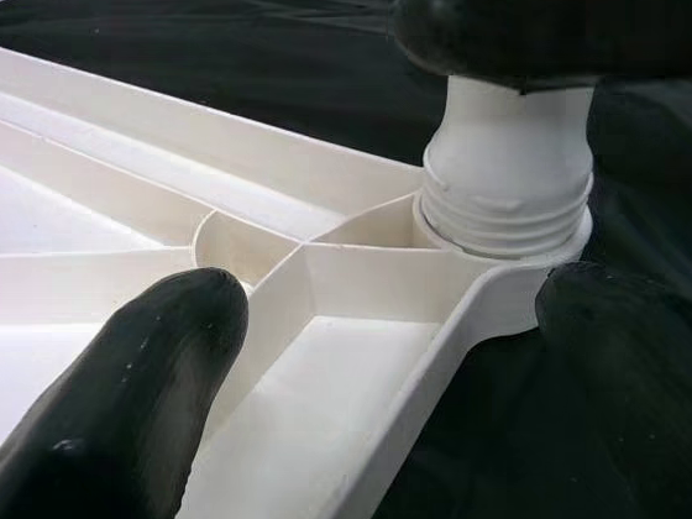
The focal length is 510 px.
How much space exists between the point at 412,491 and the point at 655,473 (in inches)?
3.06

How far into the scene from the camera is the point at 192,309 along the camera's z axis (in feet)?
0.257

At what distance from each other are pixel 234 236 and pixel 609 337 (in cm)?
13.3

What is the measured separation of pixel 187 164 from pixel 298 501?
0.598 ft

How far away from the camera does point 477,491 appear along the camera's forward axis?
0.432 ft

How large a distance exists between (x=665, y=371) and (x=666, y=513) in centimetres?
1.8

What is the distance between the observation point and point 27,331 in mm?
178

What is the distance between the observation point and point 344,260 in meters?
0.153

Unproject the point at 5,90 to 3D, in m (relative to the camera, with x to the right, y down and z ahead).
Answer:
(-0.216, -0.107, 0.320)

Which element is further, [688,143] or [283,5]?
[283,5]

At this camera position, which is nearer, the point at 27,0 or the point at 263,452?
the point at 263,452

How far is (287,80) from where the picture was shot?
0.329m

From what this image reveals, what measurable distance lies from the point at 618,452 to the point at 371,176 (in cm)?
13.9

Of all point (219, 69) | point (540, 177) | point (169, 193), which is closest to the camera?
point (540, 177)

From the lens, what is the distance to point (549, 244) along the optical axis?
141mm

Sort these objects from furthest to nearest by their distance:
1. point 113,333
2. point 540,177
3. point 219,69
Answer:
1. point 219,69
2. point 540,177
3. point 113,333

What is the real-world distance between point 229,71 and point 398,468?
0.290 m

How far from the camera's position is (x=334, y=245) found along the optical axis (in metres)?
0.152

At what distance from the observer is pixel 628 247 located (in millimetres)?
202

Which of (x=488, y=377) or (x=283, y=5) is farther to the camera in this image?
(x=283, y=5)

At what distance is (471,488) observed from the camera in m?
0.133

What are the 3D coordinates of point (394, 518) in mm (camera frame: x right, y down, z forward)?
(12, 66, 128)

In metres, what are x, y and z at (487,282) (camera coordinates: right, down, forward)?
(0.038, 0.006, 0.136)
